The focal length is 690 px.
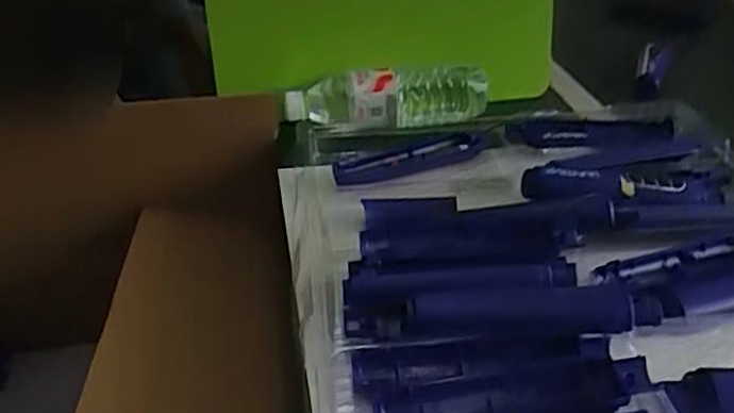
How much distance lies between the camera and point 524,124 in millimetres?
767

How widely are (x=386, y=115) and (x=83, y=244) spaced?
0.391 meters

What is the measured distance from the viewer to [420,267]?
1.666 feet

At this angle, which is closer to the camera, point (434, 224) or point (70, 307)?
point (434, 224)

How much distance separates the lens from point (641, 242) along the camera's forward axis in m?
0.553

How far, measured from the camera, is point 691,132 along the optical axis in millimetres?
746

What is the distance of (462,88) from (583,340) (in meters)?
0.398

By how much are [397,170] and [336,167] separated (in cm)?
6.1

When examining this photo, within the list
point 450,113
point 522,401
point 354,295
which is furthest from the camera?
point 450,113

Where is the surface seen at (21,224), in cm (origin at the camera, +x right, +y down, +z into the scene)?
(-43.0, 2.2, 85.8)

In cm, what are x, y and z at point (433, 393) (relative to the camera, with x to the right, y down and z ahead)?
(4.2, 11.7, 43.1)

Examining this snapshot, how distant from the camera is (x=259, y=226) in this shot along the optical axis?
814 millimetres

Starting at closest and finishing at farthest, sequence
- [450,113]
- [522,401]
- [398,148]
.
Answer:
[522,401] → [398,148] → [450,113]

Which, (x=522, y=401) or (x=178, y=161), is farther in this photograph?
(x=178, y=161)

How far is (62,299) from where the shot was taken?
0.851 metres

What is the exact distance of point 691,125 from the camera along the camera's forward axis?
754 millimetres

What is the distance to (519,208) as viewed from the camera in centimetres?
58.2

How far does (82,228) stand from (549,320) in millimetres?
579

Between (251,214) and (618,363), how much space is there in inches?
18.99

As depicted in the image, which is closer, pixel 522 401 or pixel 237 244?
pixel 522 401

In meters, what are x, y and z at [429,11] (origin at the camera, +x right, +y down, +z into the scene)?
(0.065, -0.204, 0.721)

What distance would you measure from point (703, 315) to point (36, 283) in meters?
0.747

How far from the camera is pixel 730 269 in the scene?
1.782 ft
